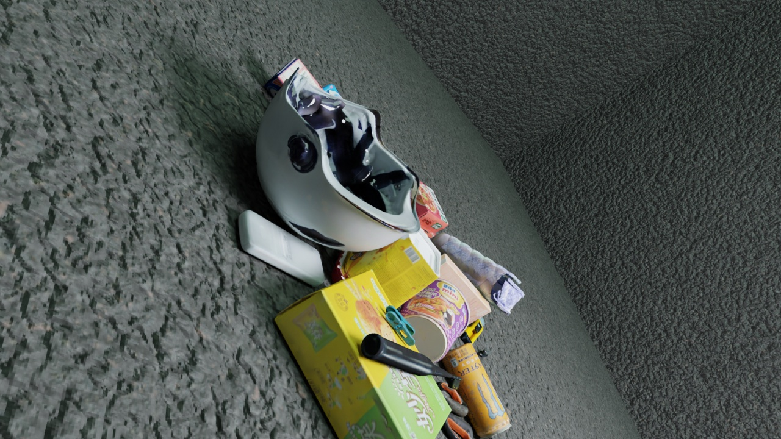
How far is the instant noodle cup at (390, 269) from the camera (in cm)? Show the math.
Edges: (334, 280), (439, 250)
Physical span across the view ≈ 15.3 cm
Span in the image = √((439 − 334)² + (280 − 250)²) = 109 px
Focal length ≈ 560 px
Distance = focal length × physical span ÷ span in the image = 560 × 15.3 ÷ 109 = 78.6 cm
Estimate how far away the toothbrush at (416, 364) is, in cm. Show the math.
Edges: (361, 342), (461, 379)
Physical span across the view ≈ 12.2 cm
Span in the image = √((461 − 361)² + (379 − 342)²) = 107 px
Distance = focal length × physical span ÷ span in the image = 560 × 12.2 ÷ 107 = 63.9 cm
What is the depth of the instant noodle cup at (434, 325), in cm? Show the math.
Edges: (415, 344), (468, 305)
Physical span across the view ≈ 9.8 cm
Span in the image = √((468 − 415)² + (344 − 305)²) = 66 px
Distance = focal length × physical span ÷ span in the image = 560 × 9.8 ÷ 66 = 83.2 cm
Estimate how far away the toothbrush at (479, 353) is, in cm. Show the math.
Edges: (449, 352), (489, 352)
Physical span across the view ≈ 7.6 cm
Span in the image = 489 − 449 = 40 px
Distance = focal length × physical span ÷ span in the image = 560 × 7.6 ÷ 40 = 106.4 cm
